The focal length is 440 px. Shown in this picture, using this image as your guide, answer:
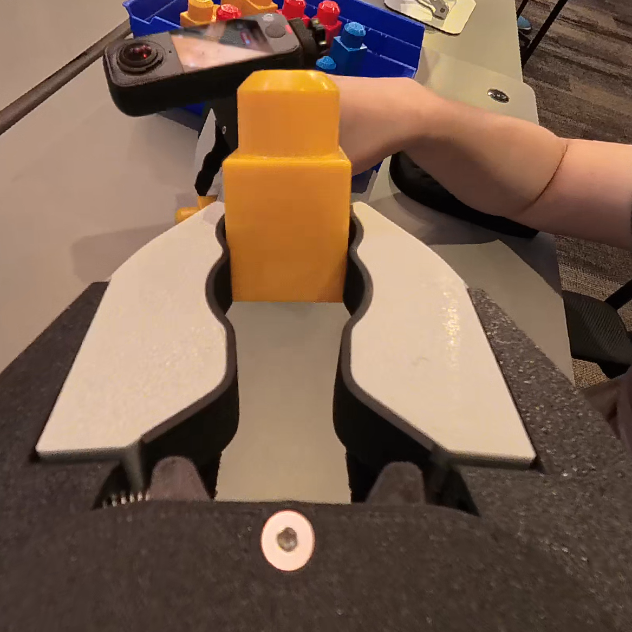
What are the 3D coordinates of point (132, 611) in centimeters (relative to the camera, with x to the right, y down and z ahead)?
(-1.9, 2.8, 4.9)

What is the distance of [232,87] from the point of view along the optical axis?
226 millimetres

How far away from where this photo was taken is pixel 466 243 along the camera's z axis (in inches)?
18.34

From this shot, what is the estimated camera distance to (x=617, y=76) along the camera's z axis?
2.420 m

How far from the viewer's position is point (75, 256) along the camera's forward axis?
34.5 centimetres

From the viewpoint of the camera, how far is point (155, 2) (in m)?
0.402

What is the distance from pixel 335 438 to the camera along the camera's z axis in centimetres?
33.7

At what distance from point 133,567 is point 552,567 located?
0.150 feet

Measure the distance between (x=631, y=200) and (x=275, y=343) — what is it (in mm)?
333

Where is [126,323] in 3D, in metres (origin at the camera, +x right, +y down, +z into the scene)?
(-0.036, 0.000, 0.083)

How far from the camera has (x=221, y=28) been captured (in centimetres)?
22.0

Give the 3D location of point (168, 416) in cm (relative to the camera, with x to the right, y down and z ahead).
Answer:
(-2.3, 1.4, 6.9)

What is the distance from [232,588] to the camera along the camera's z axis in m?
0.052

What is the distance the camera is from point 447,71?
64.4 centimetres
